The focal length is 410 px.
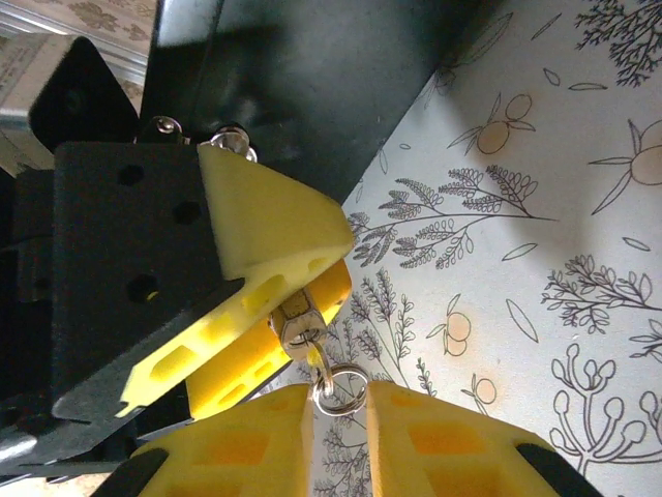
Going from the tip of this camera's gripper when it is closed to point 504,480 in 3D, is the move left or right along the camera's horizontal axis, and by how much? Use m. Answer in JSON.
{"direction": "right", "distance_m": 0.023}

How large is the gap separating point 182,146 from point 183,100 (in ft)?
0.157

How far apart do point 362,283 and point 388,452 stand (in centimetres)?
11.2

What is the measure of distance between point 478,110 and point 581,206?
0.051m

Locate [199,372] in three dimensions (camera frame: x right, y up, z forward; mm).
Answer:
(-39, -36, 118)

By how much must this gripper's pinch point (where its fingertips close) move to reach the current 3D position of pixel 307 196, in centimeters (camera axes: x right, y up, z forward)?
(-0.8, 4.8, 0.6)

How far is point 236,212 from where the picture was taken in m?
0.082

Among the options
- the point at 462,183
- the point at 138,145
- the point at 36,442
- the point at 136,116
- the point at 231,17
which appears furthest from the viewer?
the point at 136,116

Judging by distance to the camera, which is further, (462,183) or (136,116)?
(136,116)

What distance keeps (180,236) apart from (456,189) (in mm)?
93

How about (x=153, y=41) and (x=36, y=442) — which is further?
(x=153, y=41)

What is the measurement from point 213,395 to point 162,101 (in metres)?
0.092

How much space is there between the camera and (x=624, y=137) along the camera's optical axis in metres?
0.094

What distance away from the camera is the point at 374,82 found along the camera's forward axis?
0.144 m

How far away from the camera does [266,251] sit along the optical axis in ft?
0.262

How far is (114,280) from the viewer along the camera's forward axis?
0.074 meters

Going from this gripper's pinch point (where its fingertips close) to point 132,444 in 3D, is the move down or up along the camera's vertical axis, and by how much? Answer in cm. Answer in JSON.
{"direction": "down", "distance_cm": 1.9}

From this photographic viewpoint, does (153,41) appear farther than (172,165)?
Yes

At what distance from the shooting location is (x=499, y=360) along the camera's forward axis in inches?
4.41

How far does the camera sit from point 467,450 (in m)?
0.068

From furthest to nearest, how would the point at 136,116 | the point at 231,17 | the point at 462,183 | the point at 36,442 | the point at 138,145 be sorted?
the point at 136,116
the point at 462,183
the point at 231,17
the point at 138,145
the point at 36,442

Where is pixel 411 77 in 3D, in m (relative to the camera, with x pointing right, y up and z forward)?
(0.028, 0.062, 0.146)

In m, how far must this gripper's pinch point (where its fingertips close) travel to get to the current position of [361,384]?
0.072

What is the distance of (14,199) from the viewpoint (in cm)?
9.1

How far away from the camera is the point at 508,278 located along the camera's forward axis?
114mm

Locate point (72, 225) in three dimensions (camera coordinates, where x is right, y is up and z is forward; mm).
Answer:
(-52, 5, 79)
